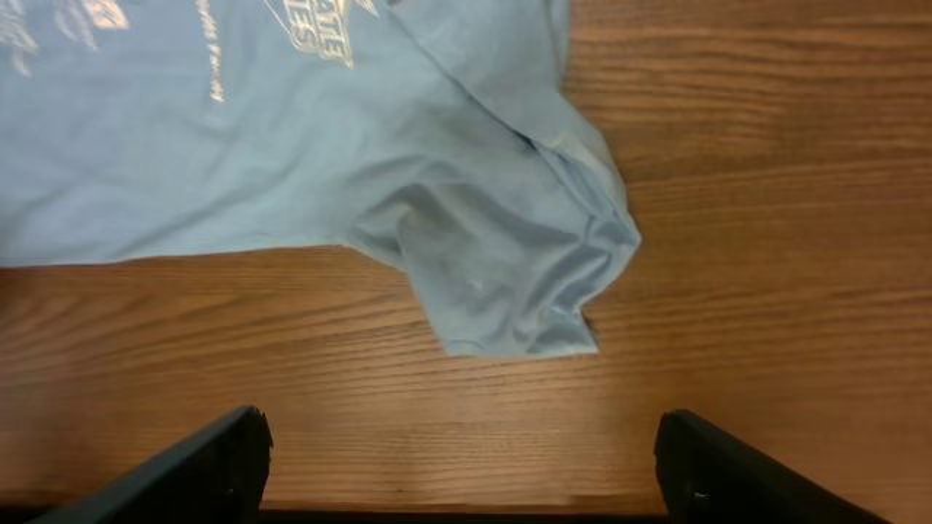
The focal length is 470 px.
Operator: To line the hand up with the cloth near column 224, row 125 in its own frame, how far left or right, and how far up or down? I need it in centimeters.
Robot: left: 15.1; up: 2.5
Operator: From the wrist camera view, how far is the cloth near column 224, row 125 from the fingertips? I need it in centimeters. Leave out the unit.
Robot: 27.8
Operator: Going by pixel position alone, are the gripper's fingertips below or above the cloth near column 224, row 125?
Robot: below
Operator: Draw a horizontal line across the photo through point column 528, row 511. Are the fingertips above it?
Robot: yes
